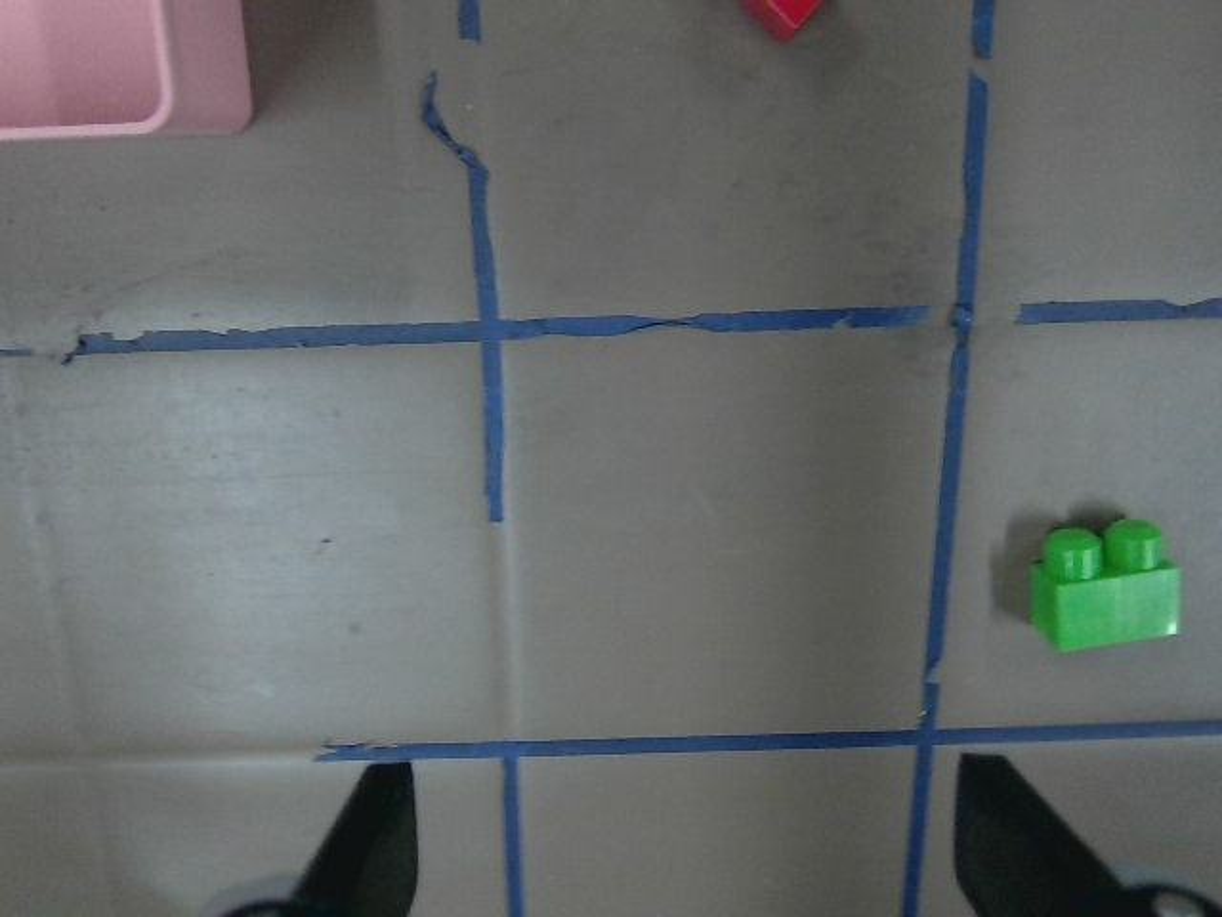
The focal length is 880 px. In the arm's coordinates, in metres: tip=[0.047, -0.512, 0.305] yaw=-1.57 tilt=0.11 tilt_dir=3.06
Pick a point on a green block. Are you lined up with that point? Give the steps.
Green block: at (1104, 591)
Going straight down, the gripper lands at: (644, 452)
Error right in the image: about 0.235 m
Error up in the image: about -0.072 m
Image right, in the arm's axes = (cos(yaw), sin(yaw)) = (cos(-1.57), sin(-1.57)) = (0.001, -1.000)
Image up, in the arm's axes = (-sin(yaw), cos(yaw)) = (1.000, 0.001)
Move = error right * image right + error up * image up = 0.235 * (0.001, -1.000) + (-0.072) * (1.000, 0.001) = (-0.072, -0.235) m
Target = tip + move = (0.047, -0.512) + (-0.072, -0.235) = (-0.025, -0.747) m
Distance to move = sqrt((-0.072)^2 + (-0.235)^2) = 0.246 m
Lined up (within 0.02 m)? 0.246 >= 0.02, so no
